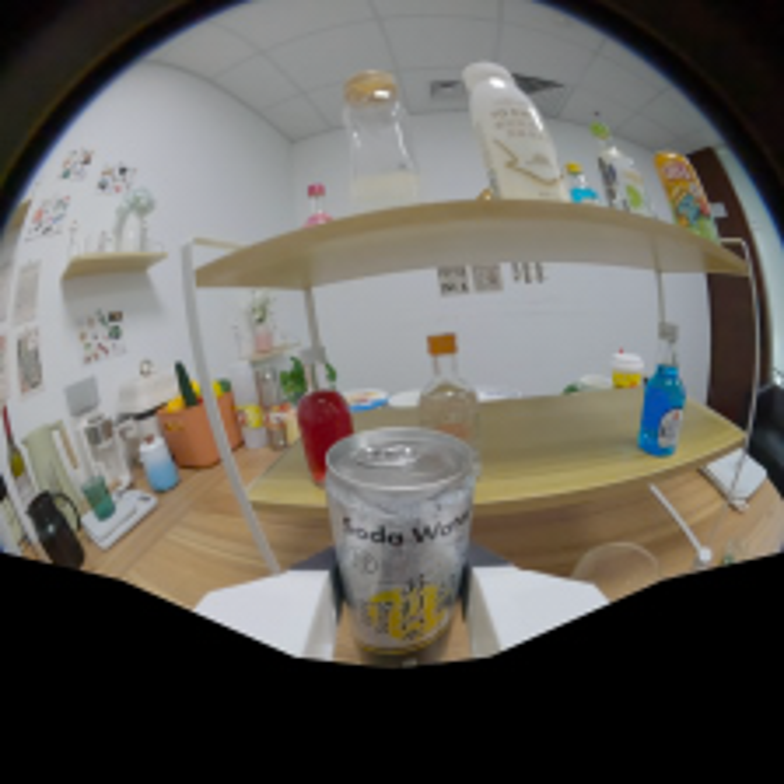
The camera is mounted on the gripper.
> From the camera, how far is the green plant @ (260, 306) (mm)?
Around 1311 millimeters.
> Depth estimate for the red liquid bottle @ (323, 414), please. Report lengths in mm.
Around 198 millimeters.
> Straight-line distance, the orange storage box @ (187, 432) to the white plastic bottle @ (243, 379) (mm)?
Around 183 millimeters.
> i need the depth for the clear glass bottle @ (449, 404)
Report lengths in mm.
Around 178 millimeters.
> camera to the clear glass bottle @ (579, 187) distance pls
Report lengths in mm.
Around 204 millimeters.
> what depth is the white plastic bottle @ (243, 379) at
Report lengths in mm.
Around 653 millimeters.
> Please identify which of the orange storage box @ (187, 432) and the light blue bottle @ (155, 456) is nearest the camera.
The light blue bottle.
